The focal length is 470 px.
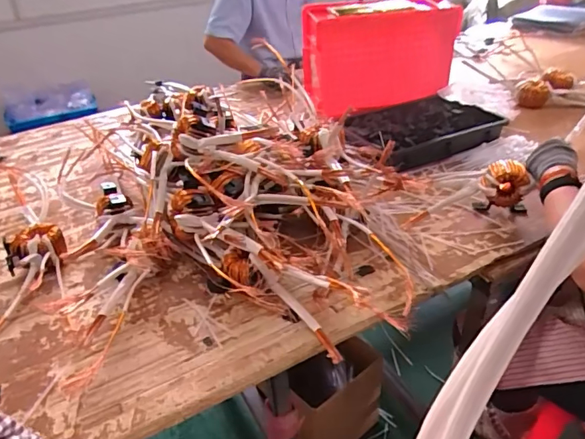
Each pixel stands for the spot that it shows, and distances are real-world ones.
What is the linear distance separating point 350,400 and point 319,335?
714mm

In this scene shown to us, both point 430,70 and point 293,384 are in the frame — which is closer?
point 293,384

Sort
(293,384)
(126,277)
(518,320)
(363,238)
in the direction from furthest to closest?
(293,384) > (363,238) > (126,277) > (518,320)

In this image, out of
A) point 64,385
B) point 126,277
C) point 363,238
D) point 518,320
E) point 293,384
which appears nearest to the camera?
point 518,320

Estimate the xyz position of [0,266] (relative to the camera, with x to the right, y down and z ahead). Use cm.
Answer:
(-55.1, 8.9, 88.1)

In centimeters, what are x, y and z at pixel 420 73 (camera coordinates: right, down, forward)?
(36.1, -41.0, 131.4)

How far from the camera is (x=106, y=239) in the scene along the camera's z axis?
897 millimetres

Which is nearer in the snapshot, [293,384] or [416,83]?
[293,384]

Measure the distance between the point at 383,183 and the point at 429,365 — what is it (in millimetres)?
824

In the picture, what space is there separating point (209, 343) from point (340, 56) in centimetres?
90.9

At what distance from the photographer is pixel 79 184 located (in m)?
1.165

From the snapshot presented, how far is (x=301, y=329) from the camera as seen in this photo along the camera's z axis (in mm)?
698

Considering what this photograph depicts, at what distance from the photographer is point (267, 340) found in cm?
68.6

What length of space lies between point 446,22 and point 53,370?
1.200 m

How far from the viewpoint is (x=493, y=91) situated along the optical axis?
132.9 cm

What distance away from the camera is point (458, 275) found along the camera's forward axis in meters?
0.786

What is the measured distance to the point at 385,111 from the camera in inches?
49.86

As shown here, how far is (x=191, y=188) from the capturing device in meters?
0.811

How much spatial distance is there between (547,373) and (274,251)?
571 mm

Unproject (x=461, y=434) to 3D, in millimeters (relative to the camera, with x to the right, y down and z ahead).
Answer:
(55, 70, 152)

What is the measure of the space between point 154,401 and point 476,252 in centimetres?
59.2

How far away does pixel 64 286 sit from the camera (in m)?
0.828
